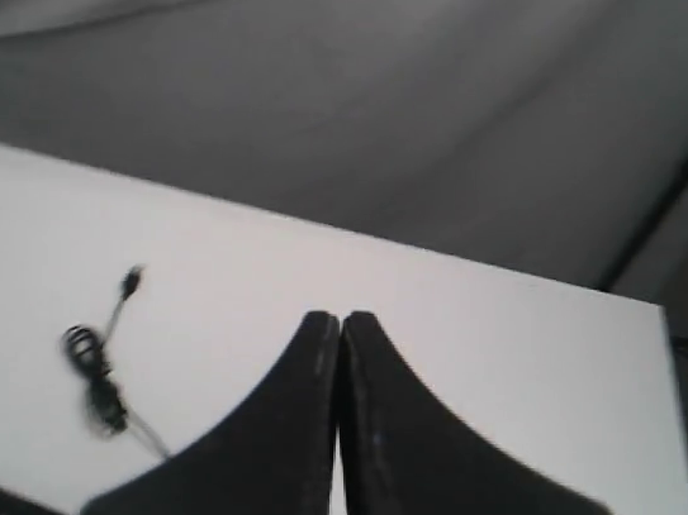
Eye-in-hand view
What's the depth to the spot at column 27, row 322?
a) 60.4 centimetres
b) 98.1 centimetres
a
What's the depth to the spot at column 140, row 149?
a) 118.5 centimetres
b) 63.6 centimetres
c) 34.1 centimetres
d) 18.3 centimetres
a
What's the depth to the spot at column 312, row 52?
a) 145.4 centimetres
b) 100.4 centimetres
b
What's the depth to the spot at column 383, row 120?
a) 49.7 centimetres
b) 23.1 centimetres
c) 230.3 centimetres
d) 106.9 centimetres
d
What's the depth to the spot at column 204, row 186?
a) 122.6 centimetres
b) 57.7 centimetres
a
